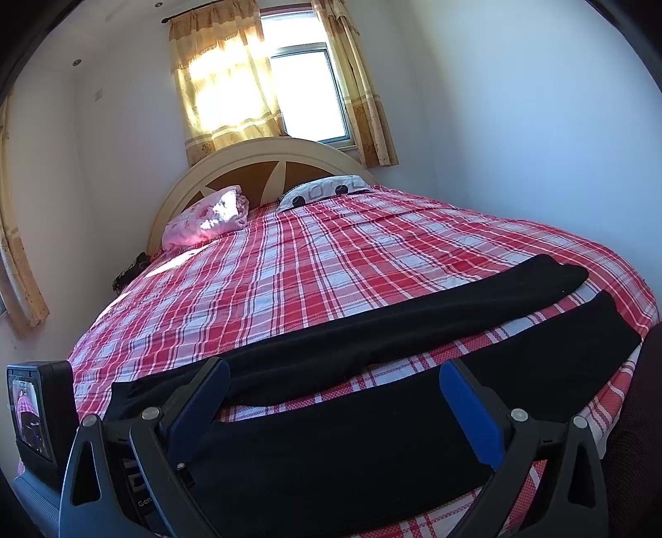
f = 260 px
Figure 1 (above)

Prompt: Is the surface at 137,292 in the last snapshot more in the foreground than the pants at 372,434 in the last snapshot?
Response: No.

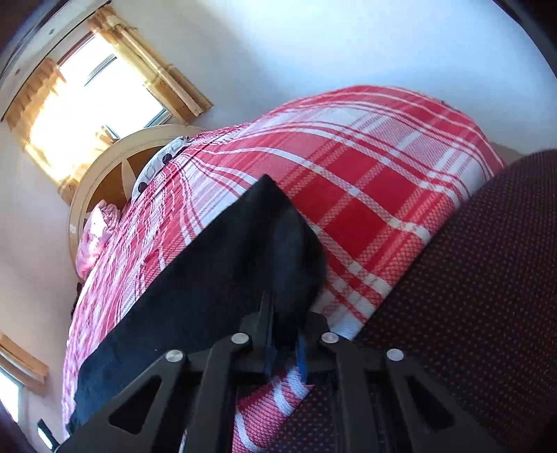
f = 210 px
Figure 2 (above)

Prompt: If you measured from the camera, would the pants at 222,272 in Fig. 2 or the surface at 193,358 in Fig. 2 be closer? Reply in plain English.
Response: The surface at 193,358 in Fig. 2, it seems.

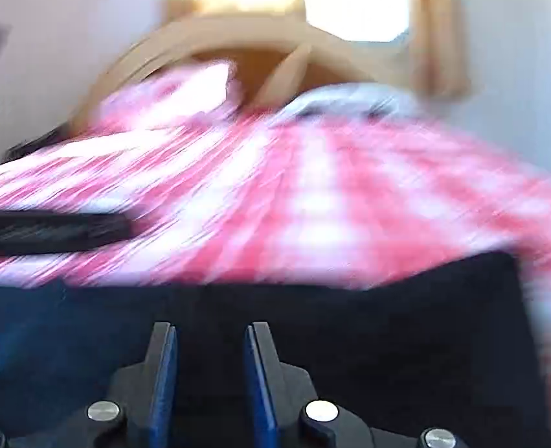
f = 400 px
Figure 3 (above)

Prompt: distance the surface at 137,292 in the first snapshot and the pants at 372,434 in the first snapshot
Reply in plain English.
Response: Straight line: 108.3 centimeters.

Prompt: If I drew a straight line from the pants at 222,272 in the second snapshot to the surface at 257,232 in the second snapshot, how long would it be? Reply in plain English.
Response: ~3.7 centimeters

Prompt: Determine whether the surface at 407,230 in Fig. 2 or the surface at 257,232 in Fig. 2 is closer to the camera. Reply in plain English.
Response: The surface at 407,230 in Fig. 2 is the nearer one.

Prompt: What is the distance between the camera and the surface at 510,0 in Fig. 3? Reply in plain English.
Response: Depth: 163.8 centimeters.

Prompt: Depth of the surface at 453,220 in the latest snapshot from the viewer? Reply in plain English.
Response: Roughly 48.5 centimeters.

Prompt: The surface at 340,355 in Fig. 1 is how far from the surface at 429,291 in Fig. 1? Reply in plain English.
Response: ~19.7 centimeters

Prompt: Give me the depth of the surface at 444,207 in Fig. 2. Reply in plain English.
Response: The camera is 10.7 centimeters from the surface at 444,207 in Fig. 2.

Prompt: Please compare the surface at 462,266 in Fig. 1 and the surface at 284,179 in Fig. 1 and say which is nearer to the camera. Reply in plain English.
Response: The surface at 462,266 in Fig. 1, it seems.

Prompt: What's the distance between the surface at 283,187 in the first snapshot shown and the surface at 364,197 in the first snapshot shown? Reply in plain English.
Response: approx 72.6 centimeters

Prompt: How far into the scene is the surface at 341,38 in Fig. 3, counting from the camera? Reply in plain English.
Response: Close to 174.9 centimeters.

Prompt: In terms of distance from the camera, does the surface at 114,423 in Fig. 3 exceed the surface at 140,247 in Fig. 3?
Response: No.

